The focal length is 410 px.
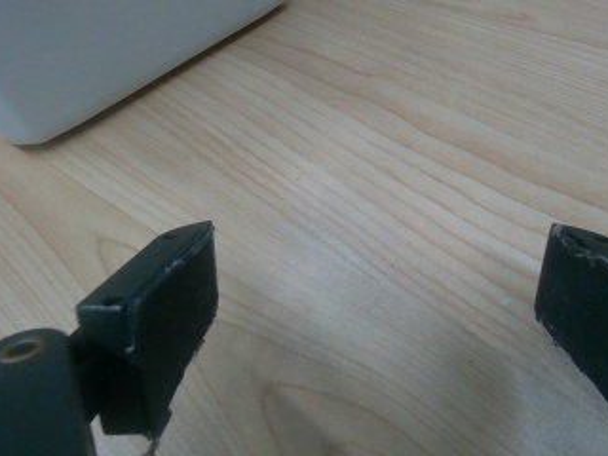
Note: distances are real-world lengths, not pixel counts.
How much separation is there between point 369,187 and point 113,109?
0.116 metres

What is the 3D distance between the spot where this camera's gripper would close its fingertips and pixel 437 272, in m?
0.028

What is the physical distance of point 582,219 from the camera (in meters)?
0.132

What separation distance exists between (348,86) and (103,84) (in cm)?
9.9

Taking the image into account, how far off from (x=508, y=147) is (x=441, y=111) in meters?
0.031

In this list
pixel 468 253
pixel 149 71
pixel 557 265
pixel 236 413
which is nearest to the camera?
pixel 557 265

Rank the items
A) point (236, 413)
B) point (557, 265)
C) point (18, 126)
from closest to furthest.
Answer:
point (557, 265), point (236, 413), point (18, 126)

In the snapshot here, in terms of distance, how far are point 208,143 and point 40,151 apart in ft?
0.214

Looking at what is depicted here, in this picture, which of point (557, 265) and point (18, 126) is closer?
point (557, 265)

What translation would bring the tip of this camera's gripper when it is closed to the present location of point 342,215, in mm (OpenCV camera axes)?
(-4, -11, 28)

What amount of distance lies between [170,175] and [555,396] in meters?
0.141

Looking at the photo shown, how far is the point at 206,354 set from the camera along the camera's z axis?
0.376ft

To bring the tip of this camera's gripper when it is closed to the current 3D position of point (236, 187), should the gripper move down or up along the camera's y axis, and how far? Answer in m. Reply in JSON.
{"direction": "up", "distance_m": 0.021}

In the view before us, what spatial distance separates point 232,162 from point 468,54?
0.126 meters

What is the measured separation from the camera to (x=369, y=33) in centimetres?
20.7

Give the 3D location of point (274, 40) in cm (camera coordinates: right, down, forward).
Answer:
(-1.4, -9.4, 20.7)

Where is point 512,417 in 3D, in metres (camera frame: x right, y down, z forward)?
(0.052, 0.047, 0.099)

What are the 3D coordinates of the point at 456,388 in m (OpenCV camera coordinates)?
(0.040, 0.042, 0.104)

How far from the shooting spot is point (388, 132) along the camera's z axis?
0.163m

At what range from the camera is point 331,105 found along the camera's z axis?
17.5 cm

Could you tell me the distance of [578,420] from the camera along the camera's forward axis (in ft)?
0.317

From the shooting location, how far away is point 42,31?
14.2cm

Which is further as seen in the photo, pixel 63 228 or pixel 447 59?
pixel 447 59

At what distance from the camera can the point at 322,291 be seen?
123 millimetres

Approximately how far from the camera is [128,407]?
0.222 feet

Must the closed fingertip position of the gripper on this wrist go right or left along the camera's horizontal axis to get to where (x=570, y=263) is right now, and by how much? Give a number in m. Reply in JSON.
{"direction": "right", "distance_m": 0.035}

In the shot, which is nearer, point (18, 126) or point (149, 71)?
point (18, 126)
